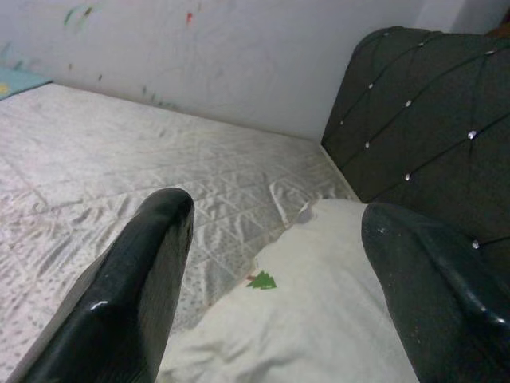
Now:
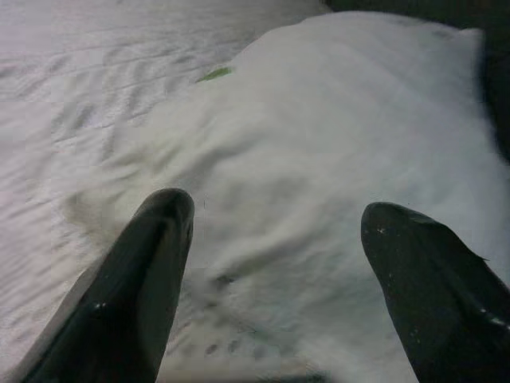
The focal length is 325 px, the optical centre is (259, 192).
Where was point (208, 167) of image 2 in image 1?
[266, 371]
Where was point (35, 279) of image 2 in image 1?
out of view
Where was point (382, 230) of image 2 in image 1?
on the gripper
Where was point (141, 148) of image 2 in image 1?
[216, 341]
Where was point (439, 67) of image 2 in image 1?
hidden
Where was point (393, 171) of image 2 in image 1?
out of view
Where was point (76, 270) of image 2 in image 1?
out of view
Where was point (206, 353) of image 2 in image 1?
out of view
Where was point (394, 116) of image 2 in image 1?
[383, 346]
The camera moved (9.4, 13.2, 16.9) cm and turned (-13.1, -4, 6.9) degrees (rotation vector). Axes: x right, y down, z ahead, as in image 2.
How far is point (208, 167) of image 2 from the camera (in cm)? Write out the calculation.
Match in image 1: (266, 371)
Lens distortion: small
Without the rotation = (266, 371) rotated by (13.1, 4, -6.9) degrees = (303, 281)
Disparity in y = 281 − 167 = 114 px
Pixels from centre = 281 − 192 = 89 px
Depth = (focal length × move down − pixels from centre × move ahead) ÷ disparity = (325 × 13.2 − 89 × 16.9) ÷ 114 = (4290 − 1504.1) ÷ 114 = 2785.9 ÷ 114 = 24.4 cm
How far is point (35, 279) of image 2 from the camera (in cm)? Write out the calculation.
Match in image 1: out of view, so can't triangulate
Depth ≈ 27.5 cm
